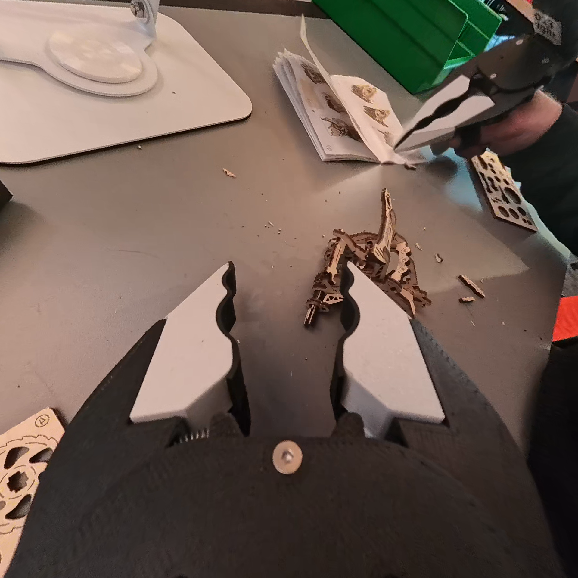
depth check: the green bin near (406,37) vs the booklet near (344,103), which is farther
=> The green bin.
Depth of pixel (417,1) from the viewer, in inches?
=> Approx. 13.8in.
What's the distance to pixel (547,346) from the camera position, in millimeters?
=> Approx. 259mm.
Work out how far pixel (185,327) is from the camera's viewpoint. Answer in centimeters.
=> Approx. 8.7cm.
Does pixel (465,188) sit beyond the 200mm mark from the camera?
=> Yep.
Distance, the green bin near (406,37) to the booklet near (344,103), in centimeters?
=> Approx. 22.6cm.
